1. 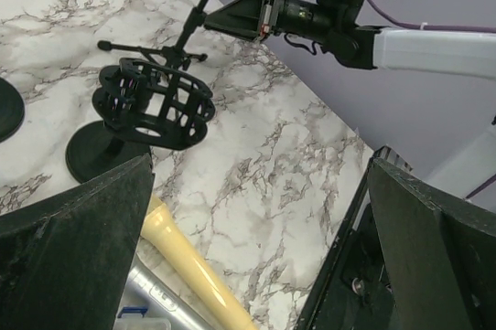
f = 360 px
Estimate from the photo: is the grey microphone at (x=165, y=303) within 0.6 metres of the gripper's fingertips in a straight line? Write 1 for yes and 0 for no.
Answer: 1
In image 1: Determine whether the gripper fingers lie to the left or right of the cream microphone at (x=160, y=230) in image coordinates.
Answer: right
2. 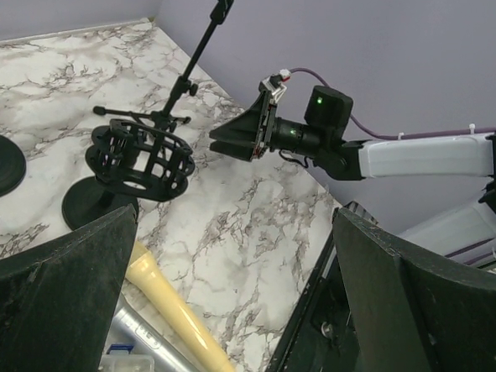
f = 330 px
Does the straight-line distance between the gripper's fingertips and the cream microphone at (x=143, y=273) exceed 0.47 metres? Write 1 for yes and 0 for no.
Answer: 0
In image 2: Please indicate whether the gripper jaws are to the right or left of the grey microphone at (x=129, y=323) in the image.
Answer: right
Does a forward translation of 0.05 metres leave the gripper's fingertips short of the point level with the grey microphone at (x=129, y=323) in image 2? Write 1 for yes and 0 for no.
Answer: 0
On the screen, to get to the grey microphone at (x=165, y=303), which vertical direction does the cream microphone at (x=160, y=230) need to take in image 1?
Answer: down
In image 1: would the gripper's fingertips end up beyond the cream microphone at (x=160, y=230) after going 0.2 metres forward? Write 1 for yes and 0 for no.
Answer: 1
